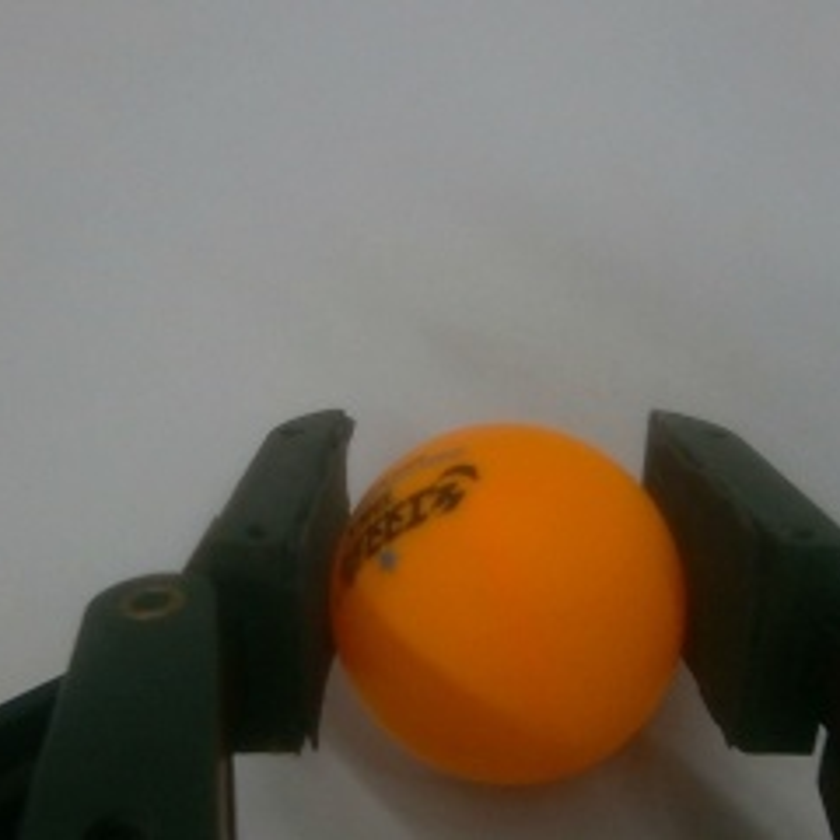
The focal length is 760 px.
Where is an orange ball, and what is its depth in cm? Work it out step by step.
Position in the image: (509, 572)
Endpoints: (509, 425), (509, 782)
Apparent size = 782 - 425 = 357 px
Real size ≈ 3.6 cm
Depth = focal length × real size / apparent size = 760 × 3.6 / 357 = 7.7 cm
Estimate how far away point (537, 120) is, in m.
0.17
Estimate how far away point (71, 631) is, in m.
0.11
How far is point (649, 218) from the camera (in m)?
0.15
